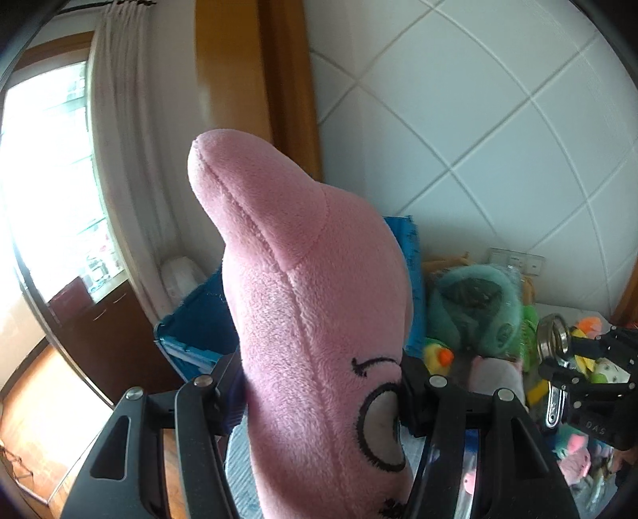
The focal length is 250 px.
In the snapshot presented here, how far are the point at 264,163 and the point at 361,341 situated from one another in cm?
8.2

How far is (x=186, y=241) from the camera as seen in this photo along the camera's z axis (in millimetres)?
1337

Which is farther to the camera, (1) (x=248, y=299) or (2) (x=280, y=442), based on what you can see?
(1) (x=248, y=299)

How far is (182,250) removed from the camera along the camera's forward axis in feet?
4.406

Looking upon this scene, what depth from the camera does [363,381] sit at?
0.249 feet

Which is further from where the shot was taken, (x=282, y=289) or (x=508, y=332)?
(x=508, y=332)

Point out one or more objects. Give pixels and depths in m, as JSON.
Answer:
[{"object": "pink plush toy", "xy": [315, 319], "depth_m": 0.083}]

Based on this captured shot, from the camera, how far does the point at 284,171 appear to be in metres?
0.099

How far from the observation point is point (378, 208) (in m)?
0.824

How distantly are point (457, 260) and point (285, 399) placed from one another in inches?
30.48

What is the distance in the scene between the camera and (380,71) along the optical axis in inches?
22.33

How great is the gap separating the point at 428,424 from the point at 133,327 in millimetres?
1606

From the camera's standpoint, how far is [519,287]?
483mm

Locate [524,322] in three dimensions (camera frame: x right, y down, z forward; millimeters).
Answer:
(566, 144, 487)

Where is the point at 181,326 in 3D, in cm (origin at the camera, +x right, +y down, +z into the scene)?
(-25.2, 10.3, 39.1)

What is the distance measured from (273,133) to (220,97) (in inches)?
9.93

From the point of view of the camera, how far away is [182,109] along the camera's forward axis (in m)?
0.890

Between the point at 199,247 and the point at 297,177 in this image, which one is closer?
the point at 297,177
